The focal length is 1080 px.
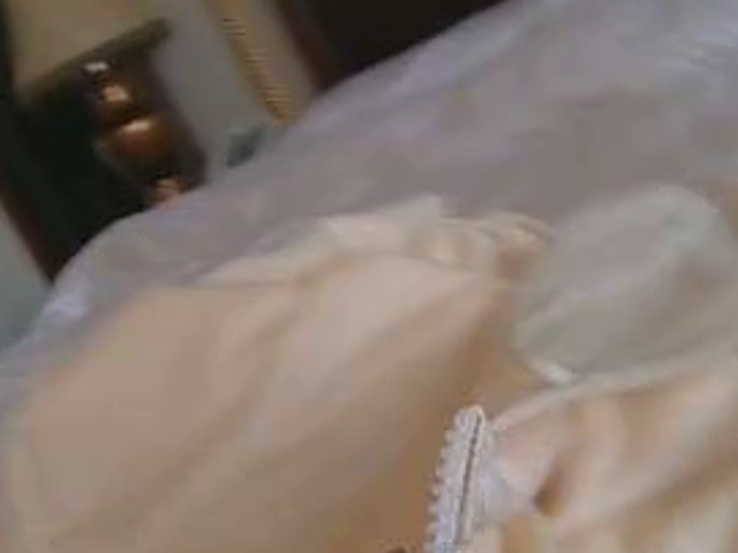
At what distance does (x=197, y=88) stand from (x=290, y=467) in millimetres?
2692

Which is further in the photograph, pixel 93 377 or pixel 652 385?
pixel 93 377

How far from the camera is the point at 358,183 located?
117.9 centimetres

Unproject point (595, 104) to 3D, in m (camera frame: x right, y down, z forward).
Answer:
(0.191, -0.144, 0.918)

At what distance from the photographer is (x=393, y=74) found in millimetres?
2059

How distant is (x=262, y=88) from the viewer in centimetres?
278.2

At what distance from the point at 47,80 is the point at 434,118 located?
1.779m

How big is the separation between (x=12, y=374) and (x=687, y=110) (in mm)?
866

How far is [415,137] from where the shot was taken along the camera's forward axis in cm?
114.1

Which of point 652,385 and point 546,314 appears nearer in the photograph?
point 652,385

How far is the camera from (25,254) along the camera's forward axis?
12.960ft

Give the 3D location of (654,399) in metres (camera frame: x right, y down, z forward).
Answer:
(0.083, 0.036, 0.313)

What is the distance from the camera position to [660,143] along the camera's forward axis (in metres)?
0.721

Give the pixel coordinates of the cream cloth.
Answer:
(573, 407)

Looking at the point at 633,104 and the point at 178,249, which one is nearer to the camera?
the point at 633,104

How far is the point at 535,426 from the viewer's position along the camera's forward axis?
12.59 inches

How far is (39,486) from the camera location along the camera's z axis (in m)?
0.385

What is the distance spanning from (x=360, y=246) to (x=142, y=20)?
2.428 meters
